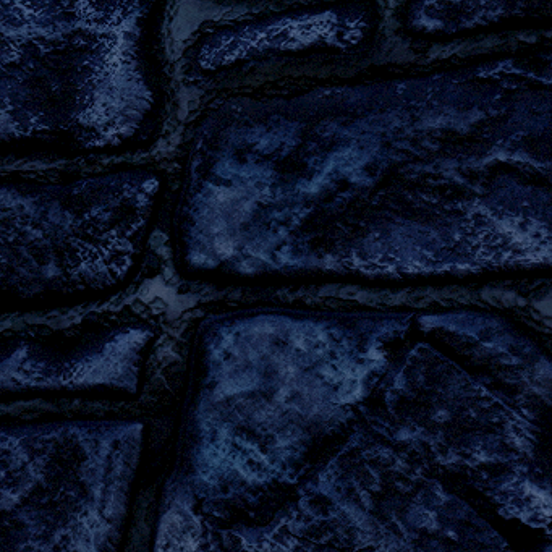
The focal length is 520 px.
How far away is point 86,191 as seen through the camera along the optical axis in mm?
1153

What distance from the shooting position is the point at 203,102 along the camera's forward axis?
114 centimetres

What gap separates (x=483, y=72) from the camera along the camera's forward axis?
1.05 metres

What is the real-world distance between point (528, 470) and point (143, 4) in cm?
126

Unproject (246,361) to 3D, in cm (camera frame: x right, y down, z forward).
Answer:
(-6, 16, 105)

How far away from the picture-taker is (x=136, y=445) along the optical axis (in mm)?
1066

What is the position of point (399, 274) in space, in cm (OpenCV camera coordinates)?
(23, -1, 103)

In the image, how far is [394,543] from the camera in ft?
3.22

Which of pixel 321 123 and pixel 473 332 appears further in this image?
pixel 321 123

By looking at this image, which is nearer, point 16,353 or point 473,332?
point 473,332

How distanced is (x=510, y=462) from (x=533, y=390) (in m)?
0.12

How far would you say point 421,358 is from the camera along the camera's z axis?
1.01 m

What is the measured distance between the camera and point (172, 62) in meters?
1.16

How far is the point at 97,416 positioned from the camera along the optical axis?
1085 mm

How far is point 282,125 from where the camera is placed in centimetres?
110

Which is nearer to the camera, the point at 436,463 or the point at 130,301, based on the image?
the point at 436,463

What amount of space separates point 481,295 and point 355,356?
255mm

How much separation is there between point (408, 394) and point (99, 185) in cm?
78

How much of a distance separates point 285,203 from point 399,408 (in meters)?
0.44

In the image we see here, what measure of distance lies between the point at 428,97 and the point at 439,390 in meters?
0.57

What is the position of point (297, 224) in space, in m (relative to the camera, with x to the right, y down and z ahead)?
(0.04, -0.11, 1.07)
